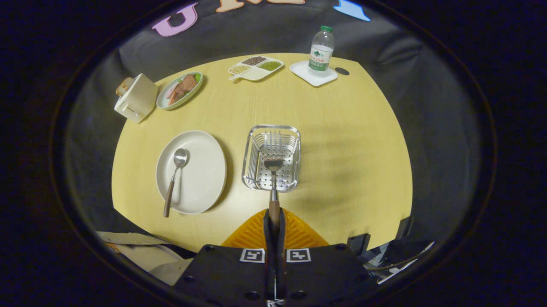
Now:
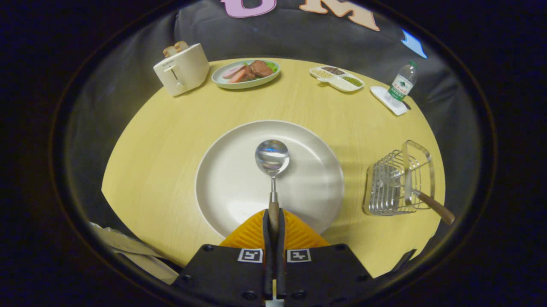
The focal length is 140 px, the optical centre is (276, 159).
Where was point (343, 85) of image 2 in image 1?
[256, 75]
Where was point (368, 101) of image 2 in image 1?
[284, 82]
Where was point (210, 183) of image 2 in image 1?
[166, 180]
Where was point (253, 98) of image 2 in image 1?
[184, 112]
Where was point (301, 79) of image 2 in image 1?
[221, 81]
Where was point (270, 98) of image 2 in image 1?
[194, 109]
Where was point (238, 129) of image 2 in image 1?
[171, 144]
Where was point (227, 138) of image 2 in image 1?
[167, 151]
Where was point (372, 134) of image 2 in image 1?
[274, 116]
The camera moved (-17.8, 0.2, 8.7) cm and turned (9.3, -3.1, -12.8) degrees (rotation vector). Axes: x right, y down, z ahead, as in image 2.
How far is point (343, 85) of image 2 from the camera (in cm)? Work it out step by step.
In image 1: (256, 75)
Lens distortion: too large to triangulate
Depth by eye ≈ 32.0 cm
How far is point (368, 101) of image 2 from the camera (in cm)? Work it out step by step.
In image 1: (284, 82)
Lens distortion: too large to triangulate
Depth by eye ≈ 30.9 cm
